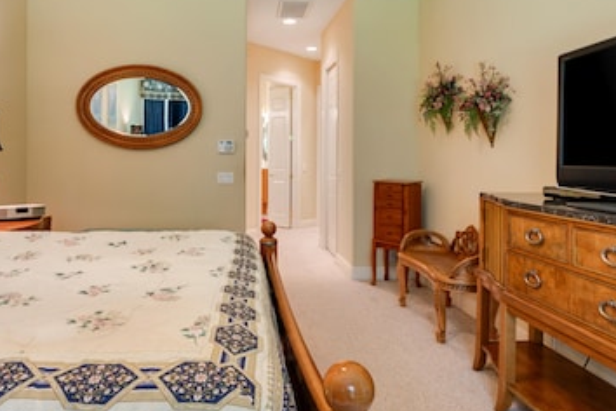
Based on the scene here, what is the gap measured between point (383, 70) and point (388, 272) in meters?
1.92

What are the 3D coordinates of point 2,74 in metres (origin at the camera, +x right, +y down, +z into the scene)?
(-2.45, -1.05, 3.09)

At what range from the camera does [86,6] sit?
3470 mm

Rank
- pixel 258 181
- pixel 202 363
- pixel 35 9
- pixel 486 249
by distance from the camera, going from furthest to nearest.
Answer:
pixel 258 181 → pixel 35 9 → pixel 486 249 → pixel 202 363

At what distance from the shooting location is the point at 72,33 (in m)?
3.48

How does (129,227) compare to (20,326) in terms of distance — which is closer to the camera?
(20,326)

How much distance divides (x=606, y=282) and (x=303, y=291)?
262 centimetres

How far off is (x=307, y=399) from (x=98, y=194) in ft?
10.6

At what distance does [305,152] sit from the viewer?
279 inches

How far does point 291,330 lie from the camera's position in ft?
4.69

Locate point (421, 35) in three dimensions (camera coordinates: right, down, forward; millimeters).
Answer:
(1046, -1622, 4024)

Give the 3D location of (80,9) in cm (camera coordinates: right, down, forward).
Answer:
(-204, -176, 347)

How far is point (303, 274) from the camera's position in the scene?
452 cm

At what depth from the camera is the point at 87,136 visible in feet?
11.9

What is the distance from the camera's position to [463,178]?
11.3ft

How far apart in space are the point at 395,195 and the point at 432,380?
1.81m

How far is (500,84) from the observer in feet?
9.38

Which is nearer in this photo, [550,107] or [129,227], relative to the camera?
[550,107]

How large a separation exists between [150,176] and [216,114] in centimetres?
82

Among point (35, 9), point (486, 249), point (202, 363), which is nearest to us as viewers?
point (202, 363)

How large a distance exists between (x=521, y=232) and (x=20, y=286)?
1.96 meters

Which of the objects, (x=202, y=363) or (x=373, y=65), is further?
(x=373, y=65)

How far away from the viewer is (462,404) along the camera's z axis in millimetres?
2326
